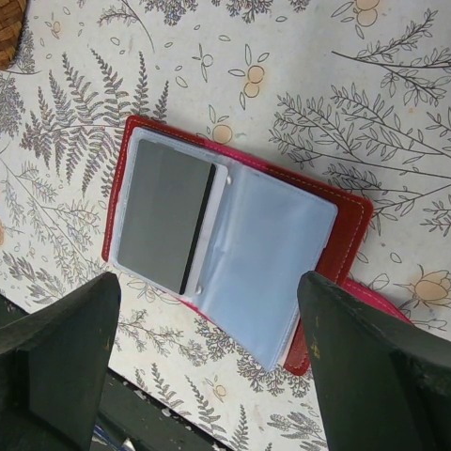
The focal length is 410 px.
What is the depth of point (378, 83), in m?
0.183
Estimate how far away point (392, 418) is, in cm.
7.2
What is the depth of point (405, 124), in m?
0.180
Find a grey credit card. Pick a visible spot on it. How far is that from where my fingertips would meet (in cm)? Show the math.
Where the fingertips would meet: at (208, 280), depth ≈ 14.9 cm
Grey credit card: at (172, 176), depth ≈ 23.8 cm
Forward = object depth − fingertip depth = 23.8 − 14.9 = 8.9 cm
Right of the fingertips ≈ -2.2 cm
Down from the fingertips ≈ -5.0 cm
Distance = √(forward² + right² + down²) = √(8.9² + (-2.2)² + (-5.0)²) = 10.4 cm
